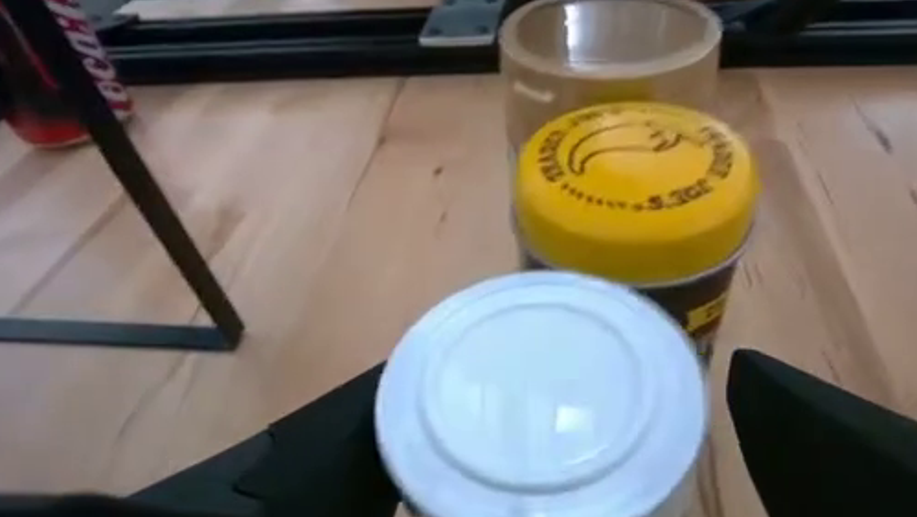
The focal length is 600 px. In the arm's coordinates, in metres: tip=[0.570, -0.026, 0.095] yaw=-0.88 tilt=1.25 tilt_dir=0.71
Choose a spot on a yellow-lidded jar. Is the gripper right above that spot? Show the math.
Yellow-lidded jar: at (636, 172)
Going straight down, the gripper lands at: (579, 384)
Gap right in the picture ≈ 0.013 m
Gap up in the picture ≈ 0.025 m
Picture right, in the arm's axes = (cos(yaw), sin(yaw)) = (cos(-0.88), sin(-0.88)) = (0.637, -0.771)
Picture up, in the arm's axes = (-sin(yaw), cos(yaw)) = (0.771, 0.637)
Move = gap right × picture right + gap up × picture up = 0.013 × (0.637, -0.771) + 0.025 × (0.771, 0.637) = (0.028, 0.006) m
New position = tip + move = (0.570, -0.026) + (0.028, 0.006) = (0.598, -0.020) m
Length of the move = √(0.028² + 0.006²) = 0.029 m
Lined up (within 0.02 m)? 0.029 ≥ 0.02, so no
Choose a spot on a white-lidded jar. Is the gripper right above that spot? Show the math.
White-lidded jar: at (543, 414)
Going straight down, the gripper lands at: (579, 384)
Gap right in the picture ≈ -0.005 m
Gap up in the picture ≈ -0.025 m
Picture right, in the arm's axes = (cos(yaw), sin(yaw)) = (cos(-0.88), sin(-0.88)) = (0.637, -0.771)
Picture up, in the arm's axes = (-sin(yaw), cos(yaw)) = (0.771, 0.637)
Move = gap right × picture right + gap up × picture up = -0.005 × (0.637, -0.771) + (-0.025) × (0.771, 0.637) = (-0.022, -0.012) m
New position = tip + move = (0.570, -0.026) + (-0.022, -0.012) = (0.548, -0.038) m
Length of the move = √((-0.022)² + (-0.012)²) = 0.025 m
Lined up (within 0.02 m)? 0.025 ≥ 0.02, so no
